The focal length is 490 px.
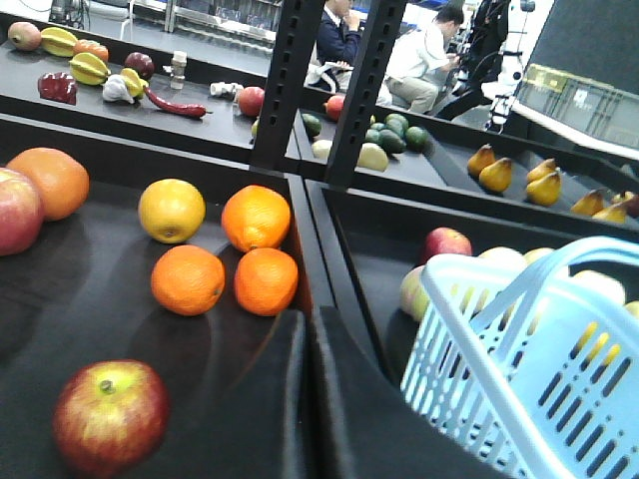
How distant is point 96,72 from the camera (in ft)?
3.90

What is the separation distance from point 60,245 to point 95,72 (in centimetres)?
74.3

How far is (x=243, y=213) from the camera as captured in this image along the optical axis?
2.127 feet

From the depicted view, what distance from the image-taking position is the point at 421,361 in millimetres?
445

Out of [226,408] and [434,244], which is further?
[434,244]

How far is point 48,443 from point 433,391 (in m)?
0.30

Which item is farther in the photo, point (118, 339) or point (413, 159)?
point (413, 159)

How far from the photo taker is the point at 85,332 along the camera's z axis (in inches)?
18.62

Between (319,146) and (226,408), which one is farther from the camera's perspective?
(319,146)

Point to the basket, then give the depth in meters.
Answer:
(469,300), 0.493 meters

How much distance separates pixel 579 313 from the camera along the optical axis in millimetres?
491

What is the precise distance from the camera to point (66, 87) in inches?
38.32

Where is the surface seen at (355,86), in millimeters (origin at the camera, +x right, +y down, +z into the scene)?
(72, -207, 771)

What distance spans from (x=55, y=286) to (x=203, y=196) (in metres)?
0.31

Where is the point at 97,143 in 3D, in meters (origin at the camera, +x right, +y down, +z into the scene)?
(-0.318, -0.113, 0.742)

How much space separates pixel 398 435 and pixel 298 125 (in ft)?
3.46

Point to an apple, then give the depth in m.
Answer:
(111,413), 0.314 m

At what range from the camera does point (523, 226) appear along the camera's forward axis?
2.919ft

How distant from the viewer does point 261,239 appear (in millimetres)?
647
